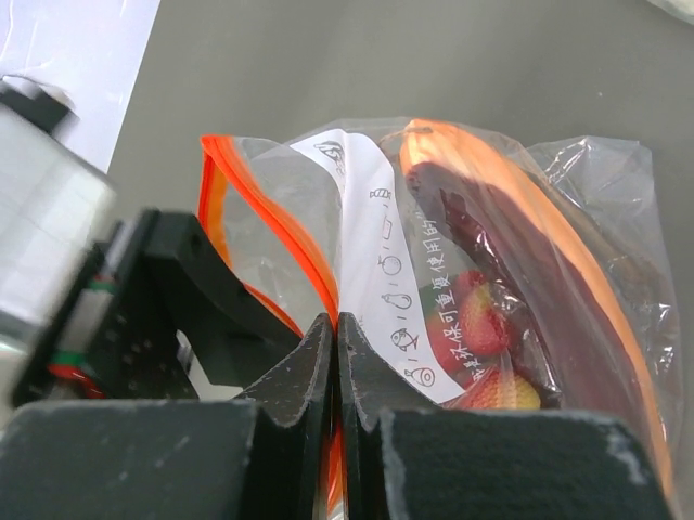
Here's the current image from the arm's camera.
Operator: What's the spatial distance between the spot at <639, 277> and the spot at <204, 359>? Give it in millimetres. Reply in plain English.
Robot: The distance is about 249 millimetres.
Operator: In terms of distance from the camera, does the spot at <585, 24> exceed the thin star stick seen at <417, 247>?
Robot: I can't find the thin star stick in this picture.
